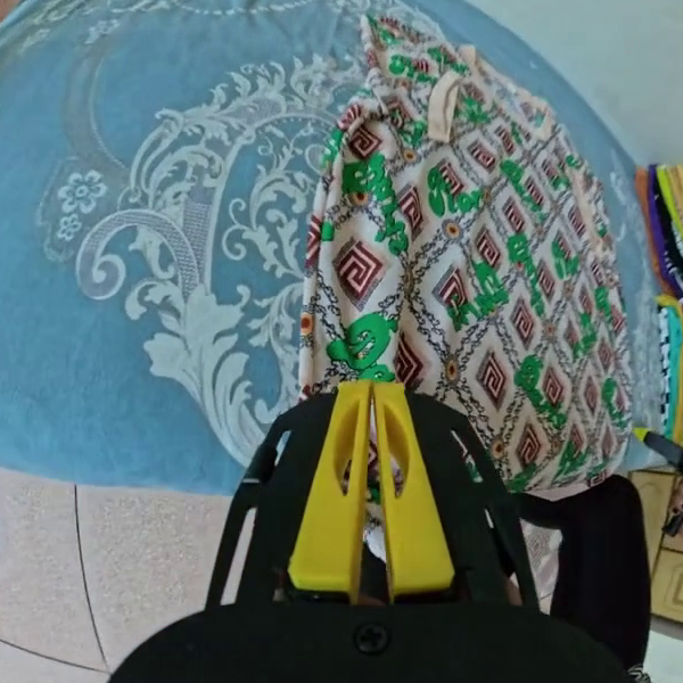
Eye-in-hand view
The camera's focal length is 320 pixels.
Question: Need to know the nearer one: pixel 509,278 or pixel 101,307.
Answer: Pixel 101,307, by the look of it.

Question: Need to know the nearer one: pixel 468,198 or pixel 378,351.
Answer: Pixel 378,351, by the look of it.

Question: I need to know: is pixel 262,139 over 100 mm from the camera?
Answer: Yes.

Question: I want to know how far pixel 239,182 is from the camera.
Answer: That's 295 mm.

Question: So how far away from us is pixel 252,182 in this picture?
Answer: 299 mm, roughly.

Question: Estimate the real-world distance between pixel 101,307 and pixel 252,182.
Answer: Looks like 180 mm.

